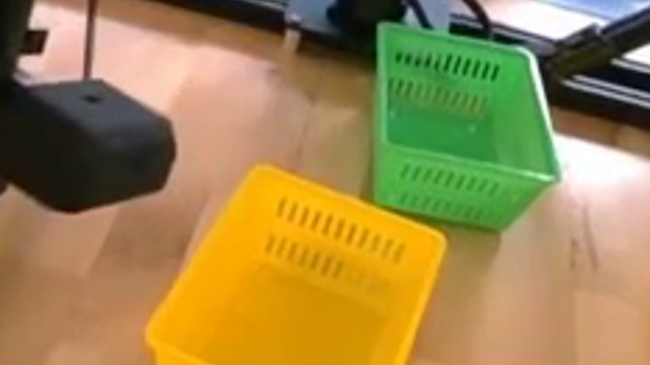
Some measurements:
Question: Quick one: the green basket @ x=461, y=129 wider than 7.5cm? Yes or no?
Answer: Yes.

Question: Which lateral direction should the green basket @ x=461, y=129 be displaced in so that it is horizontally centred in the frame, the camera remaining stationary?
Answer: left

